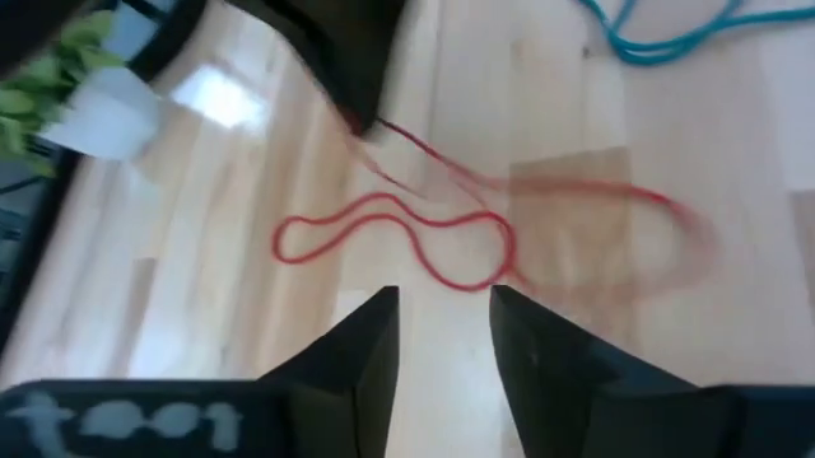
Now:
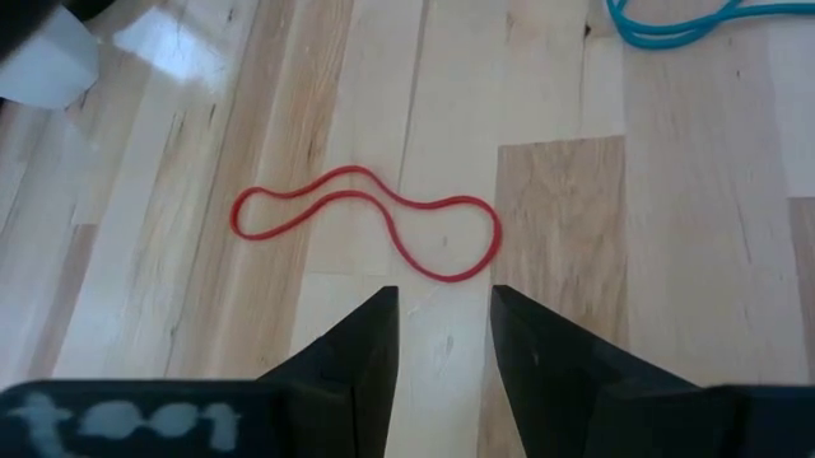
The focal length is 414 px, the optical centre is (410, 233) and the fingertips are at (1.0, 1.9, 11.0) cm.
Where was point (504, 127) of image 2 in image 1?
[515, 146]
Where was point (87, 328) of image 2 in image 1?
[150, 352]
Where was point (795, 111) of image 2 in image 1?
[792, 111]
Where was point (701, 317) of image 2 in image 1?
[709, 317]
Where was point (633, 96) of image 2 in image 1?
[632, 108]
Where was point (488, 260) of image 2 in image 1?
[504, 269]
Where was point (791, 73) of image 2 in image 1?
[785, 75]
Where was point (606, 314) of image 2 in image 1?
[618, 318]
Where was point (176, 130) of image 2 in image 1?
[224, 170]
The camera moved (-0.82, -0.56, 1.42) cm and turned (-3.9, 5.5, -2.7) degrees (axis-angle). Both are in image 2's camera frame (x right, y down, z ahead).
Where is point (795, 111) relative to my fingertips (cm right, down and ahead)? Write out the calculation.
Match in image 1: (792, 111)
Lens distortion: small
With the camera's turn undone = (792, 111) rotated by (3.9, -5.5, 2.7) degrees = (736, 107)
Disparity in x = 736 − 795 = -59 px
Pixels from centre = 736 − 410 = 326 px
Depth = (focal length × move right − pixels from centre × move ahead) ÷ disparity = (414 × (-0.82) − 326 × 1.42) ÷ (-59) = (-339.48 − 462.92) ÷ (-59) = -802.4 ÷ (-59) = 13.6 cm
Right of the camera ≈ 12.8 cm
Down from the camera ≈ -4.1 cm
Offset = (right, down, depth) − fingertips = (12.8, -4.1, 13.6) − (1.0, 1.9, 11.0) = (11.8, -6.0, 2.6) cm
Is that point where the fingertips would close? no
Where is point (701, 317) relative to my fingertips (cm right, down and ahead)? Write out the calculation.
Match in image 1: (709, 317)
Lens distortion: small
With the camera's turn undone = (709, 317) rotated by (3.9, -5.5, 2.7) degrees = (646, 296)
Disparity in x = 646 − 701 = -55 px
Pixels from centre = 646 − 410 = 236 px
Depth = (focal length × move right − pixels from centre × move ahead) ÷ disparity = (414 × (-0.82) − 236 × 1.42) ÷ (-55) = (-339.48 − 335.12) ÷ (-55) = -674.6 ÷ (-55) = 12.3 cm
Right of the camera = (x − centre x) × depth ÷ focal length = (701 − 410) × 12.3 ÷ 414 = 8.6 cm
Down from the camera = (y − centre y) × depth ÷ focal length = (317 − 233) × 12.3 ÷ 414 = 2.5 cm
Offset = (right, down, depth) − fingertips = (8.6, 2.5, 12.3) − (1.0, 1.9, 11.0) = (7.6, 0.6, 1.3) cm
Is that point where the fingertips would close? no
